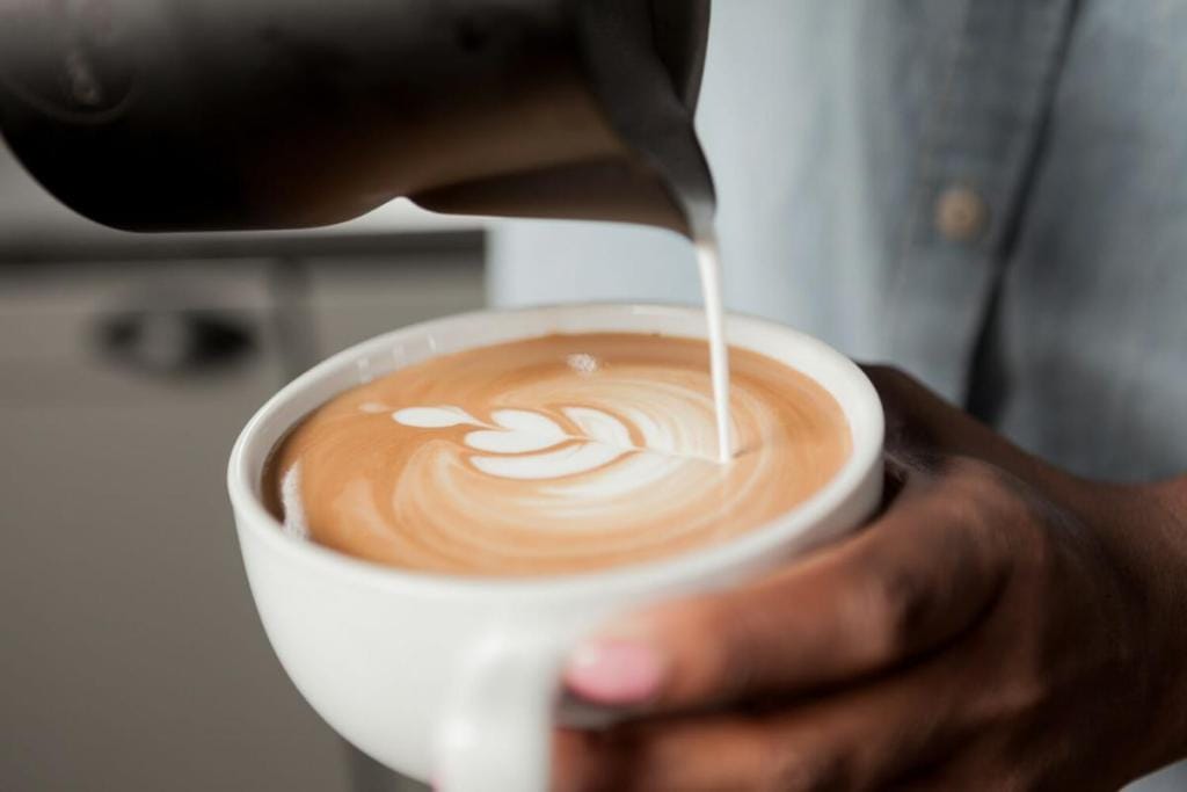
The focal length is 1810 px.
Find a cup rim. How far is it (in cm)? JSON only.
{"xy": [559, 582], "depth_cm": 28.2}
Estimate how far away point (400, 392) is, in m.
0.389
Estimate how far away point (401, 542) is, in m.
0.322
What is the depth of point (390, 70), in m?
0.295
